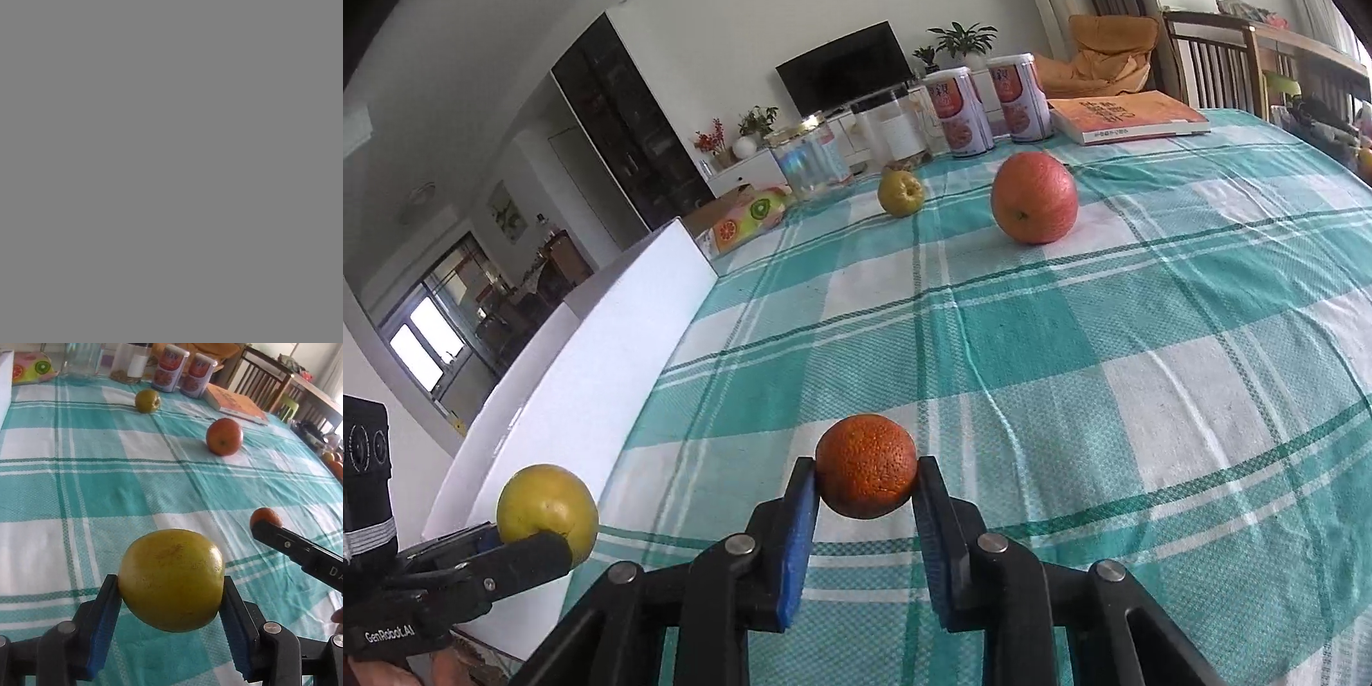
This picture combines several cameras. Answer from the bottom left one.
Input: Any idea how wide the big yellow fruit located at (171, 580) is?
Output: 46 mm or so.
Input: Need to know the nearer one: the desk located at (107, 494) or the big yellow fruit located at (171, 580).
Output: The big yellow fruit, I think.
